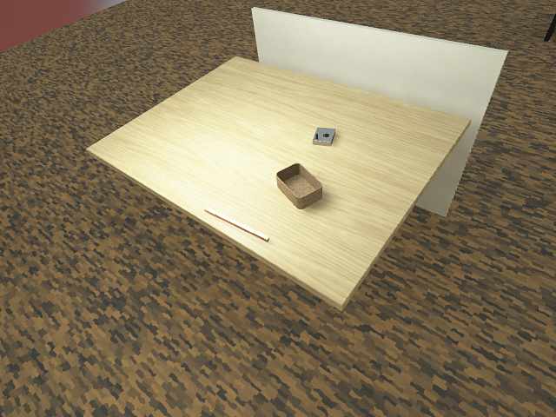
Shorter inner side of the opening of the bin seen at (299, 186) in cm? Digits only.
8.3
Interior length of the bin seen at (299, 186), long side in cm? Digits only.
12.8
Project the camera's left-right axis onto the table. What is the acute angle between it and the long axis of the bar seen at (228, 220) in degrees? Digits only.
34
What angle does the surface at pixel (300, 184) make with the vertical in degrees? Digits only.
90
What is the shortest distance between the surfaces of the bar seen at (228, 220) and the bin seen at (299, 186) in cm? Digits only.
13.2
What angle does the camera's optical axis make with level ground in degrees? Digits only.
47
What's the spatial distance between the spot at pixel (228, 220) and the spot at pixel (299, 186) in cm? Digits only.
23.9
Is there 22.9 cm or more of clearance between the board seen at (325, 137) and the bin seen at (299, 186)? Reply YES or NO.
NO.
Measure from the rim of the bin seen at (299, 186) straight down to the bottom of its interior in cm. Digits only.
4.6
